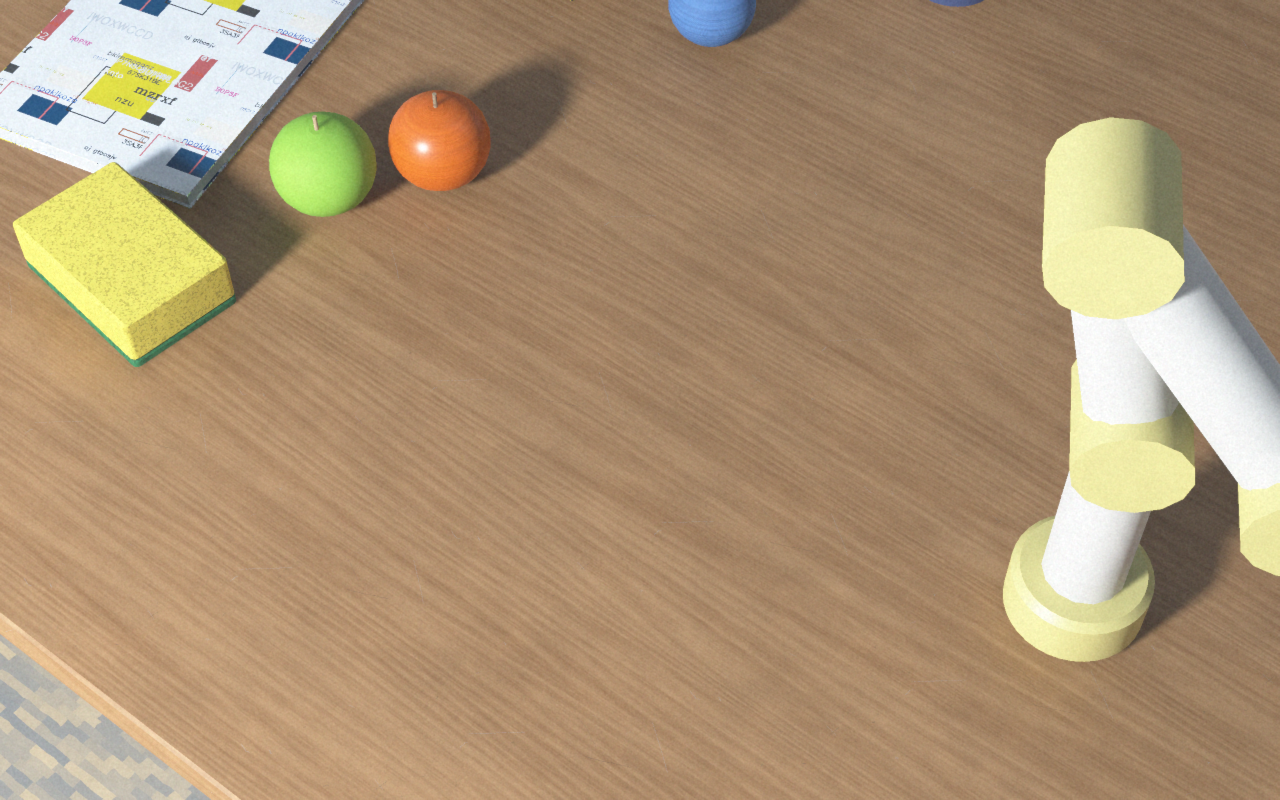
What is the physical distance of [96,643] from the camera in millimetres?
1005

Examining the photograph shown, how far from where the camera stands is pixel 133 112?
1224 millimetres

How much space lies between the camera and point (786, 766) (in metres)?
0.962

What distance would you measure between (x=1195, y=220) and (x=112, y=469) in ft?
2.142

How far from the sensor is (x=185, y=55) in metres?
1.256

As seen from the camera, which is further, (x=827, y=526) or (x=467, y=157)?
(x=467, y=157)

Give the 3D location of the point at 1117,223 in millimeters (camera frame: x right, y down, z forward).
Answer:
(184, -68, 754)

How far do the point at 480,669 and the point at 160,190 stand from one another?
1.288ft

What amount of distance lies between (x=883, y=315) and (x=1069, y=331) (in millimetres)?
107

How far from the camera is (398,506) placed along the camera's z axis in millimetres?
1056

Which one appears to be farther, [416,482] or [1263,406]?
[416,482]

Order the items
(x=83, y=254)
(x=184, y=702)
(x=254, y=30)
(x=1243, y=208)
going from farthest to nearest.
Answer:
(x=254, y=30) > (x=1243, y=208) > (x=83, y=254) > (x=184, y=702)

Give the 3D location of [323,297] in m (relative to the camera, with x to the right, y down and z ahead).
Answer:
(-0.186, -0.060, 1.147)

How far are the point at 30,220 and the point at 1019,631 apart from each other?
60.6 cm

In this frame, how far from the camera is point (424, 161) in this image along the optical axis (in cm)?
116.0

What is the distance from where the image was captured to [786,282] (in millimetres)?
1154

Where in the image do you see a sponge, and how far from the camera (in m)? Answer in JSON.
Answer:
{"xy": [125, 263], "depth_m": 1.112}

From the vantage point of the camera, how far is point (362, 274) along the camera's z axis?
1158mm
